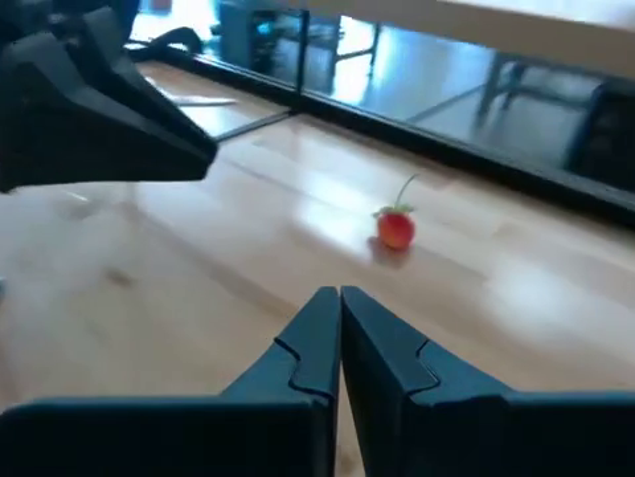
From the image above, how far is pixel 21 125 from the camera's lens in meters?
0.15

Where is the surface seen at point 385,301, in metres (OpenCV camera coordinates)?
(0.037, 0.035, 0.238)

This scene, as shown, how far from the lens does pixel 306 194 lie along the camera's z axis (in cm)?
32.9

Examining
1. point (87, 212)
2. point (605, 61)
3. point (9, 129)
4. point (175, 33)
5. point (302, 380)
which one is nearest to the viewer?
point (302, 380)

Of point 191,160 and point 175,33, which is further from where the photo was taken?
point 175,33

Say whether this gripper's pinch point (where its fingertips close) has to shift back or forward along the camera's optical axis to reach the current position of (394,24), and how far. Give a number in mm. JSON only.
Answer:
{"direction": "forward", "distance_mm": 43}

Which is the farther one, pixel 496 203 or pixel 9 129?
pixel 496 203

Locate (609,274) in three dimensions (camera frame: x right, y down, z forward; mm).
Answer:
(182, 23, 272)

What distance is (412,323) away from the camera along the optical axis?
0.23m

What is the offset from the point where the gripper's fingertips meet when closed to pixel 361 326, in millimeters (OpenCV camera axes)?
(2, -1, -24)

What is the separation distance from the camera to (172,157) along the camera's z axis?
17.8 centimetres

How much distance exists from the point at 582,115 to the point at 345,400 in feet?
9.05

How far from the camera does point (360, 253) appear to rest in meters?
0.27

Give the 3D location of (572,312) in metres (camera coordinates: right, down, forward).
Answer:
(0.141, 0.041, 0.242)

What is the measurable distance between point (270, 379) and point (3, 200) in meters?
0.32

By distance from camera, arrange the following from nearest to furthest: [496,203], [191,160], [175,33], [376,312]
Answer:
[376,312], [191,160], [496,203], [175,33]

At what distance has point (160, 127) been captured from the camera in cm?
18.4

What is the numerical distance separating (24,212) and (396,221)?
248 mm

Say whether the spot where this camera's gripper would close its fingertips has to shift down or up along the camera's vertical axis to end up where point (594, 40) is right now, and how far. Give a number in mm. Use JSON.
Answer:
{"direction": "up", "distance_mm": 73}

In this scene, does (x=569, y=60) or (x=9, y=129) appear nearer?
(x=569, y=60)

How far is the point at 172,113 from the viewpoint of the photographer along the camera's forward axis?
0.622 feet

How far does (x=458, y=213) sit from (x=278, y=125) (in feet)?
0.70

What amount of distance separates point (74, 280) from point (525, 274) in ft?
0.86

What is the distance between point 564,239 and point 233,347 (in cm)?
23.9

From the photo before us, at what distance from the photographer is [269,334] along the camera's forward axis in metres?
0.21

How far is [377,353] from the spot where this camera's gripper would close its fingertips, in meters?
0.03

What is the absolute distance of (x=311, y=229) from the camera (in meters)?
0.29
